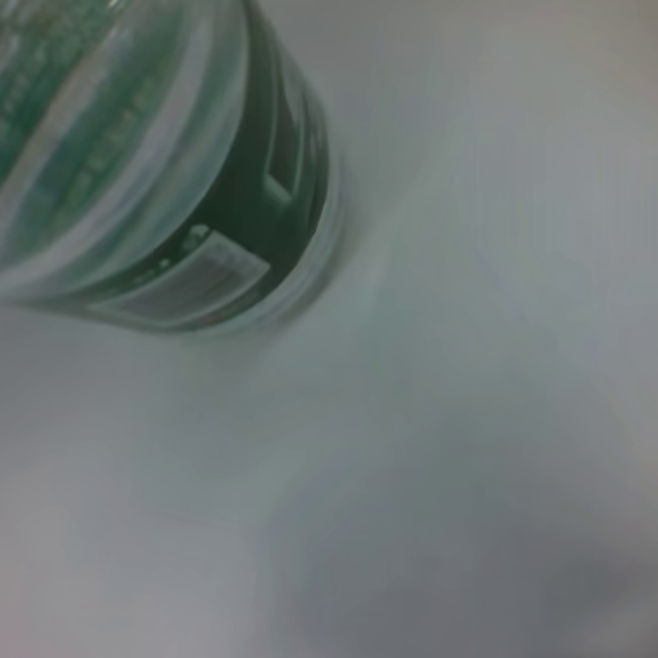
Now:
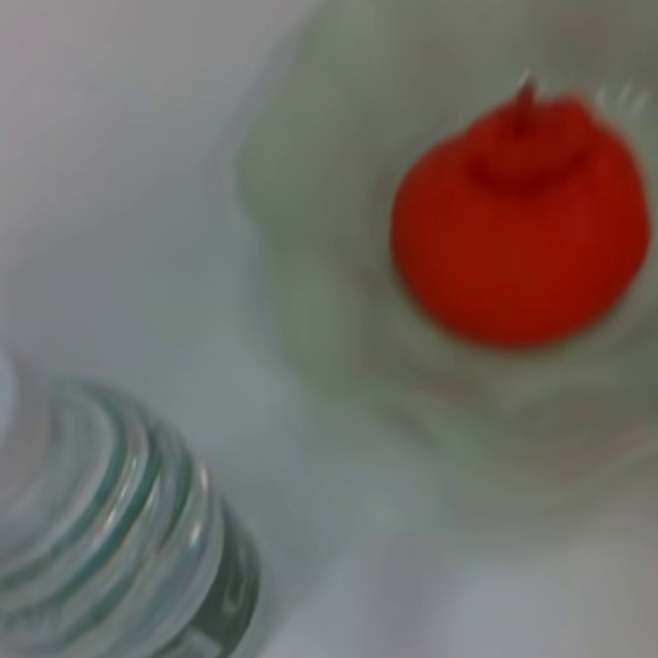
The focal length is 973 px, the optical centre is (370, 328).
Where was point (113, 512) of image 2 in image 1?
out of view
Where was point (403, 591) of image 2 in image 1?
[561, 179]
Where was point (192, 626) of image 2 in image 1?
[206, 224]
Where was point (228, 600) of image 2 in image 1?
[271, 178]
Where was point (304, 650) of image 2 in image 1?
[402, 270]
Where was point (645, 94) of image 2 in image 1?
out of view
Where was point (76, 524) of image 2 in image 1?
out of view
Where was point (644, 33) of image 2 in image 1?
out of view
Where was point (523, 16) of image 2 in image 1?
out of view
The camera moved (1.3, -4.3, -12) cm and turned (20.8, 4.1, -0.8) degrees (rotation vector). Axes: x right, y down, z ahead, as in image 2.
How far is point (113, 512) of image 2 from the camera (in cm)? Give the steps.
In image 1: out of view, so can't triangulate
Estimated depth ≈ 20.0 cm
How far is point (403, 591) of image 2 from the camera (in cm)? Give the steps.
In image 1: (561, 179)
Lens distortion: small
With the camera's turn undone = (561, 179) rotated by (-20.8, -4.1, 0.8) degrees = (490, 539)
Shift in x = 490 − 403 = 87 px
Pixels from centre = 490 − 370 = 120 px
Depth = (focal length × move right − pixels from centre × move ahead) ÷ shift = (973 × 1.3 − 120 × (-12)) ÷ 87 = (1264.9 − (-1440)) ÷ 87 = 2704.9 ÷ 87 = 31.1 cm
